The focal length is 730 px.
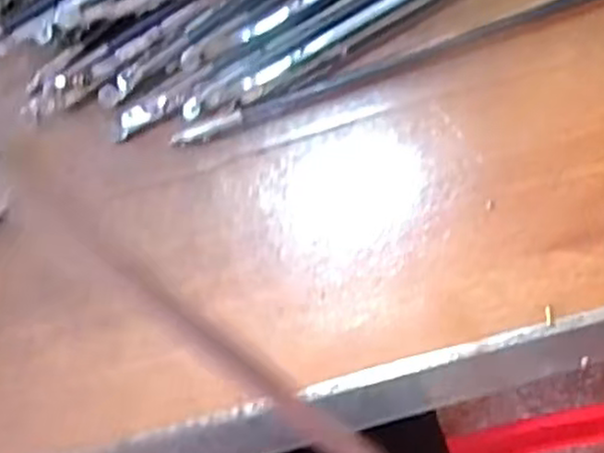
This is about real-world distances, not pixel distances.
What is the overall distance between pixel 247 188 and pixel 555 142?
0.11m

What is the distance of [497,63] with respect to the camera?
235 mm

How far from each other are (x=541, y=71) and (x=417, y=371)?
4.17 inches

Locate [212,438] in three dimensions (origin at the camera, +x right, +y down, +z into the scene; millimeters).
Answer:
(-27, 69, 256)

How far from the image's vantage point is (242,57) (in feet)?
0.84

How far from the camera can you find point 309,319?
0.25 metres

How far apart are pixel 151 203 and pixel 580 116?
0.15 m

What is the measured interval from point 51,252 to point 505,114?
16.7 centimetres

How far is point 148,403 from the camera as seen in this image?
0.27 metres

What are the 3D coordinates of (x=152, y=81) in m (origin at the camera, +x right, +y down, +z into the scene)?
(-0.050, -0.050, 0.267)

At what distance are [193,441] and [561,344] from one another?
125 mm

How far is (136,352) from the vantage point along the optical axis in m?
0.27

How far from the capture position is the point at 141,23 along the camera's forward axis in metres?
0.26

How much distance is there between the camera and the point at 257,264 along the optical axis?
0.26 meters

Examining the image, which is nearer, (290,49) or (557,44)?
(557,44)

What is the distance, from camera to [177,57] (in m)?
0.26

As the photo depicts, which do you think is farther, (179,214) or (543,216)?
(179,214)

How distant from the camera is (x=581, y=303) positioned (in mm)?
219

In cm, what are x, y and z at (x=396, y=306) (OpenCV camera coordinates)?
(3.2, 2.6, 24.2)

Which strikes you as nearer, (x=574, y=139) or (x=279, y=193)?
(x=574, y=139)

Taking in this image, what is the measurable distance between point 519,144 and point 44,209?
169mm
